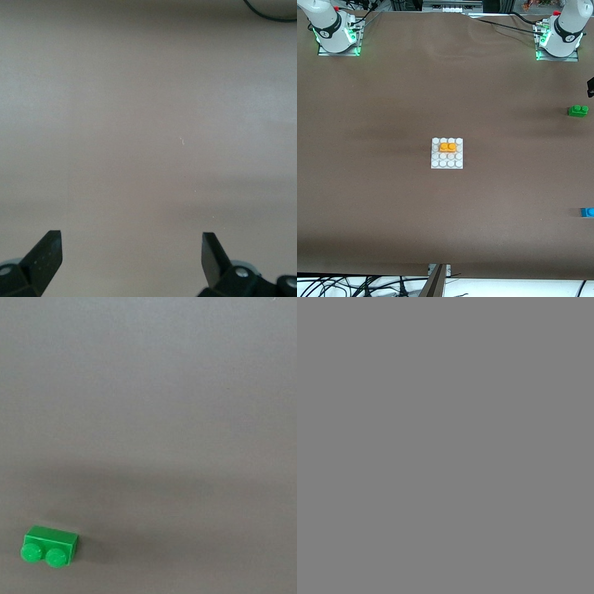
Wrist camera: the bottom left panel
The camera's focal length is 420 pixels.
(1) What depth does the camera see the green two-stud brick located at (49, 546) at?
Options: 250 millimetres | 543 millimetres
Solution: 543 millimetres
